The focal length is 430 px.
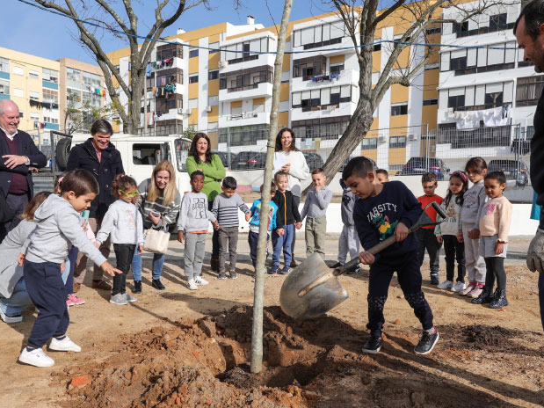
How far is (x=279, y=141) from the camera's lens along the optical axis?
7.08 m

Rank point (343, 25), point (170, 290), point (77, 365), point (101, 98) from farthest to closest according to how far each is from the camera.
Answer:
point (101, 98) > point (343, 25) > point (170, 290) > point (77, 365)

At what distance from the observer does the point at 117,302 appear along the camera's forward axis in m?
4.66

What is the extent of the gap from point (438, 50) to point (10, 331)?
113 ft

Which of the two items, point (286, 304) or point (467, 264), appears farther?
point (467, 264)

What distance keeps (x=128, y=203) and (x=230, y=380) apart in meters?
2.73

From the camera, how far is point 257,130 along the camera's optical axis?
15836 millimetres

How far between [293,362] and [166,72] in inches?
1940

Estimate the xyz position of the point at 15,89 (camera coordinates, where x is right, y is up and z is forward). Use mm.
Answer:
(-32852, 14698, 52323)

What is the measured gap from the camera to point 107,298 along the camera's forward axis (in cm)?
491

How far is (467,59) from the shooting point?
106 feet

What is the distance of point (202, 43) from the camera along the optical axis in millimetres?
46360

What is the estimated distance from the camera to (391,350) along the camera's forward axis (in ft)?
11.5

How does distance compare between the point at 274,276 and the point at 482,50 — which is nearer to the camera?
the point at 274,276

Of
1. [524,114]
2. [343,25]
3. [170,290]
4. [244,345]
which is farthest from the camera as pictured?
[343,25]

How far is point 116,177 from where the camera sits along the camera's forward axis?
204 inches

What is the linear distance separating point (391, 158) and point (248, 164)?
5.02 metres

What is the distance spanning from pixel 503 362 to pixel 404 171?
40.6 feet

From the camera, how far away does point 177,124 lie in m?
46.8

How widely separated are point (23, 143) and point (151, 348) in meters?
2.84

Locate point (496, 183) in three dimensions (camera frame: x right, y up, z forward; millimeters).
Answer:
(2468, 229, 4885)

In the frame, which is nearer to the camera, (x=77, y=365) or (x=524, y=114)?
(x=77, y=365)

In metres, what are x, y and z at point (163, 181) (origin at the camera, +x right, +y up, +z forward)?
(-1.43, 0.30, 5.50)
